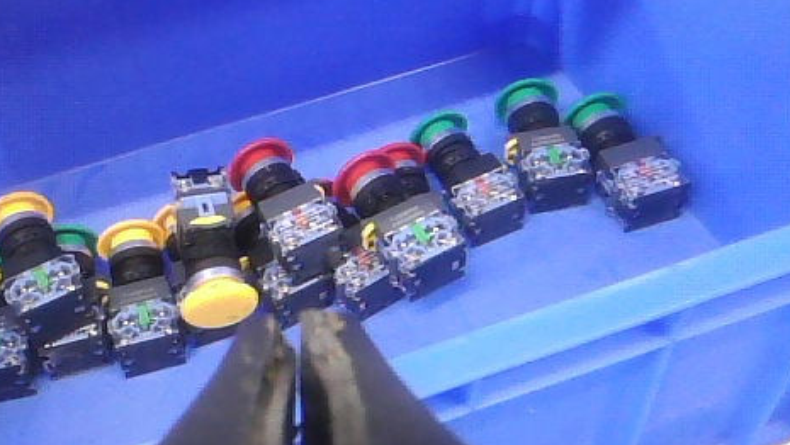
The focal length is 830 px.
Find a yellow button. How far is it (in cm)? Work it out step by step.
Position in the image: (221, 301)
Opposite edges: (182, 315), (256, 290)
Span in pixels = √((256 − 182)² + (315 − 290)²) = 78 px
Actual span ≈ 3.8 cm
Distance = focal length × actual span / span in pixels = 830 × 3.8 / 78 = 40.4 cm
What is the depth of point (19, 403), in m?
0.425
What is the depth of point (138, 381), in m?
0.429
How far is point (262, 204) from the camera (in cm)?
43.0
